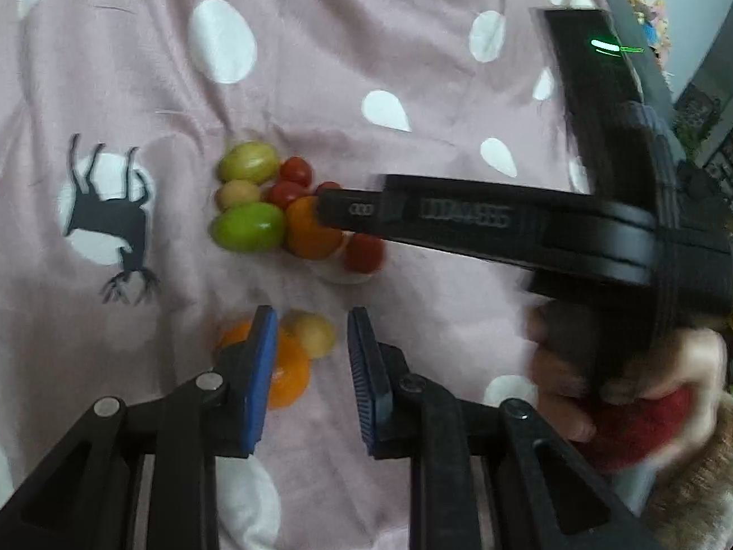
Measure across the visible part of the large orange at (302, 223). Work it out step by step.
Real size ~ 4.1 cm
Edge pixels: (289, 205), (327, 257)
Size in the image = sqrt((327 - 289)**2 + (257 - 205)**2) = 64 px
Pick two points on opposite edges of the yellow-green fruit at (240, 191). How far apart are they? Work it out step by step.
Real size ~ 3.0 cm
Edge pixels: (215, 199), (258, 187)
Size in the image = sqrt((258 - 215)**2 + (199 - 187)**2) = 45 px
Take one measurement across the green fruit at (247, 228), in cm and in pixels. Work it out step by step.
Real size ~ 2.9 cm
Edge pixels: (245, 204), (249, 252)
Size in the image = sqrt((249 - 245)**2 + (252 - 204)**2) = 48 px
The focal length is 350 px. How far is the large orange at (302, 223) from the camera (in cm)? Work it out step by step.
Distance from the camera = focal length * real size / size in the image = 350 * 4.1 / 64 = 22.4 cm
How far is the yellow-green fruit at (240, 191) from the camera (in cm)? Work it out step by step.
Distance from the camera = focal length * real size / size in the image = 350 * 3.0 / 45 = 23.3 cm
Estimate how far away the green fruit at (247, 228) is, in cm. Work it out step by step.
Distance from the camera = focal length * real size / size in the image = 350 * 2.9 / 48 = 21.1 cm
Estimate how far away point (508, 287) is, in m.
0.265
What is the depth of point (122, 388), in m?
0.143
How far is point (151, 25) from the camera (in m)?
0.194
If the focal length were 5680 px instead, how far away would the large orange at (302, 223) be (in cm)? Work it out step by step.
Distance from the camera = focal length * real size / size in the image = 5680 * 4.1 / 64 = 363.9 cm
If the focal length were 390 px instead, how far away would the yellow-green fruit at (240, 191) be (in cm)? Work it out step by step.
Distance from the camera = focal length * real size / size in the image = 390 * 3.0 / 45 = 26.0 cm
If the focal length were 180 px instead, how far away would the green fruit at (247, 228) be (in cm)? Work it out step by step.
Distance from the camera = focal length * real size / size in the image = 180 * 2.9 / 48 = 10.9 cm
